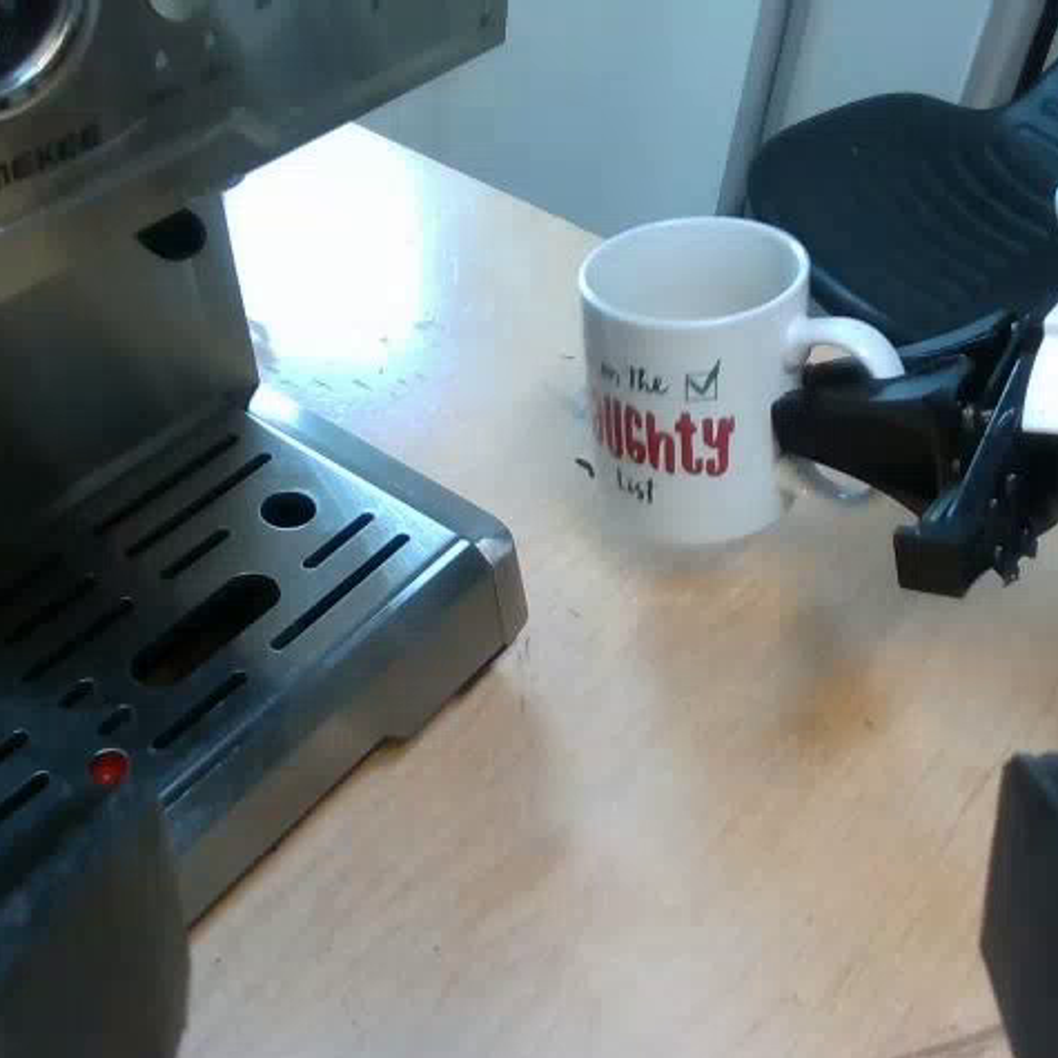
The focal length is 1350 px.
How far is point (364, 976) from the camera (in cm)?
40.4
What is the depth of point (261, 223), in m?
0.688
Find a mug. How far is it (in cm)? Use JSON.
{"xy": [689, 379], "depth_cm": 44.7}
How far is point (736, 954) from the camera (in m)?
0.423
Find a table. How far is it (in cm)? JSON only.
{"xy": [709, 780], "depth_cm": 46.9}
